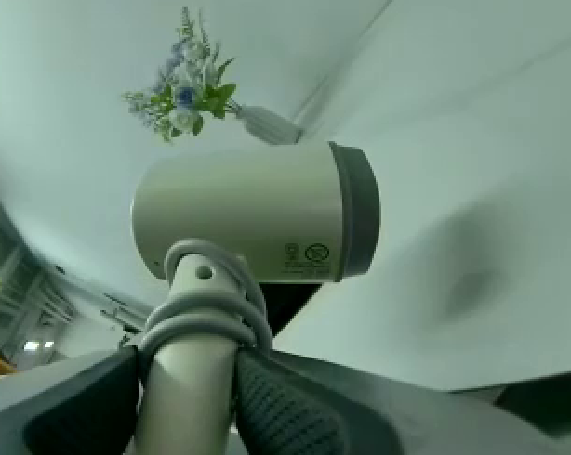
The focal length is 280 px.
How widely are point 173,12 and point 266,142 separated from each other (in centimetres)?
33.9

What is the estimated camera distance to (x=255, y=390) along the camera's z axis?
91mm

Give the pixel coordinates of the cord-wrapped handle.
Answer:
(190,381)

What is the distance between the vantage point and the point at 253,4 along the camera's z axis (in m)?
0.447

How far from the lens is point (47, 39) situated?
47.0cm

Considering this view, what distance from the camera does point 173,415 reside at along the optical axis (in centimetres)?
8.3

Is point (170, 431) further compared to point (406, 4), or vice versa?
point (406, 4)

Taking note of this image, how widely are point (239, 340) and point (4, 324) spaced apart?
16.468 feet

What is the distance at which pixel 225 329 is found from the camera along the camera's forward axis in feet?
0.336

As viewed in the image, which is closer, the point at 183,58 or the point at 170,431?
the point at 170,431

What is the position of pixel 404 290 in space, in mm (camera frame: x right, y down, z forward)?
(90, 46, 218)

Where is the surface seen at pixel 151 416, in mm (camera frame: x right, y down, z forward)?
(-42, 69, 82)

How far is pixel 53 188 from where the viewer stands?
3.665 feet

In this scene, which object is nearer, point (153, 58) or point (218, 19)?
point (218, 19)

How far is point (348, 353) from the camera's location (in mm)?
230

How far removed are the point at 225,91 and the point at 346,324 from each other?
362 mm

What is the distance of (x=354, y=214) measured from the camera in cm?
13.5

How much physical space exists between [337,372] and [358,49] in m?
0.551
